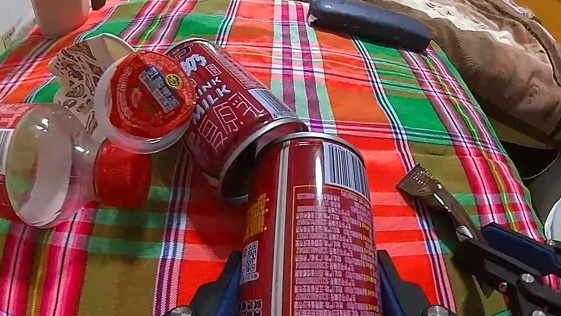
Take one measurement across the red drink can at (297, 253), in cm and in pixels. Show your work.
Actual size ≈ 4.5 cm
Edges: (243, 252), (376, 255)
Apparent size = sqrt((376 - 243)^2 + (255 - 252)^2) = 133 px
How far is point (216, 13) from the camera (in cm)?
26.3
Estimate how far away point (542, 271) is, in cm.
12.3
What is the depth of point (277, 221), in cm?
9.2
